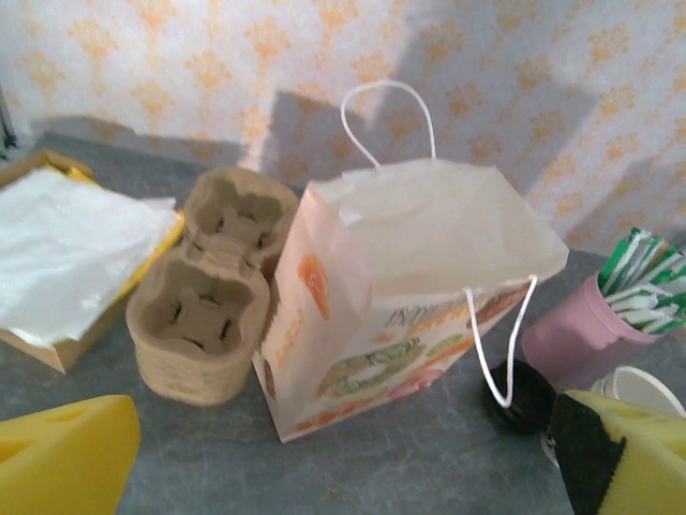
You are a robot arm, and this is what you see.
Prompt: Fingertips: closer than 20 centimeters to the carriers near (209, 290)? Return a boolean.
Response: False

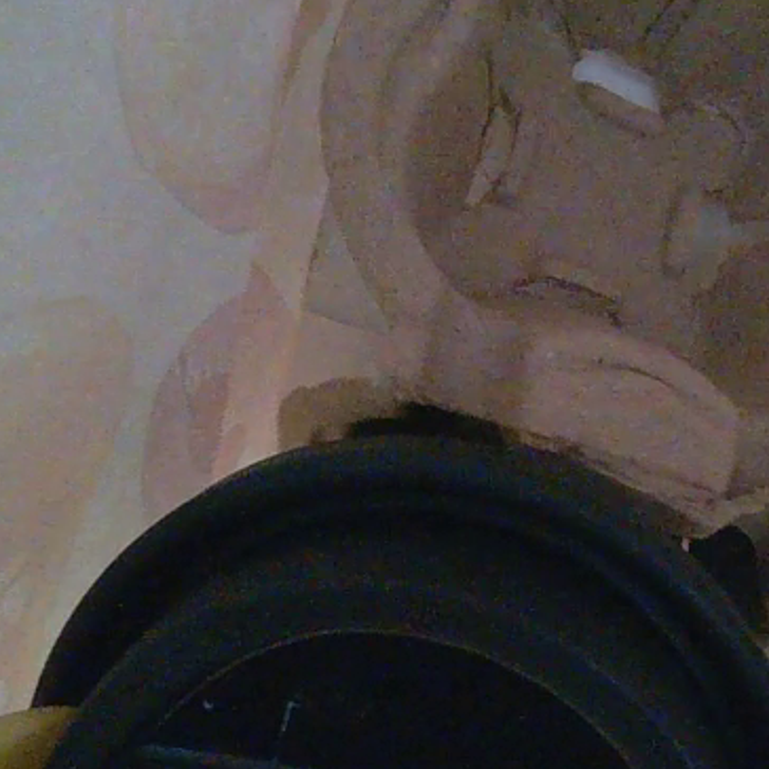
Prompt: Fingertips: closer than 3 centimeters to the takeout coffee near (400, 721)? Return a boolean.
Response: True

